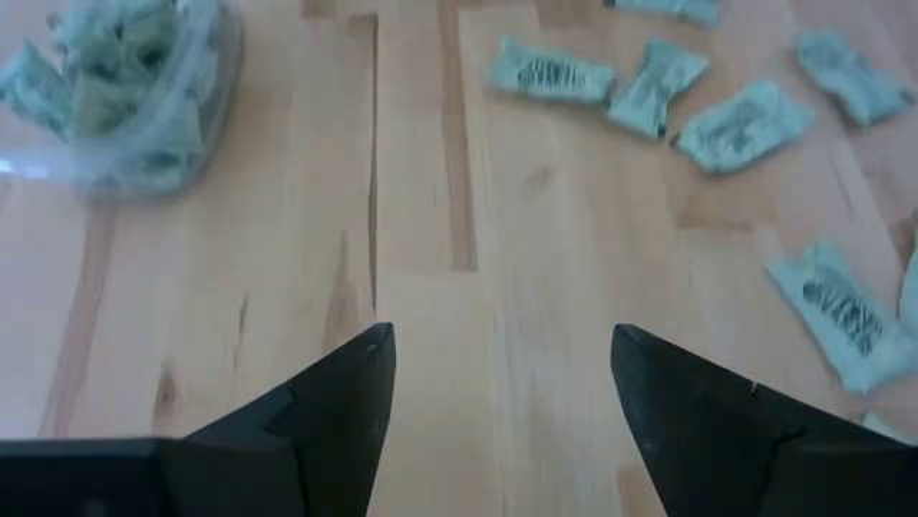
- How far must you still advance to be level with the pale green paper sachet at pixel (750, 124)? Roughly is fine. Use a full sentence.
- In the gripper's forward direction, the gap from the tips to the pale green paper sachet at pixel (750, 124) measures 5 inches.
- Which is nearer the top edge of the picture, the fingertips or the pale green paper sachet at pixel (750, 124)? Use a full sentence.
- The pale green paper sachet at pixel (750, 124) is nearer the top of the picture than the fingertips.
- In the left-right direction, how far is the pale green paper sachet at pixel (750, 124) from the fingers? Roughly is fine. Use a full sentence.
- Taken left-right from the claw, the pale green paper sachet at pixel (750, 124) is located 5 inches right.
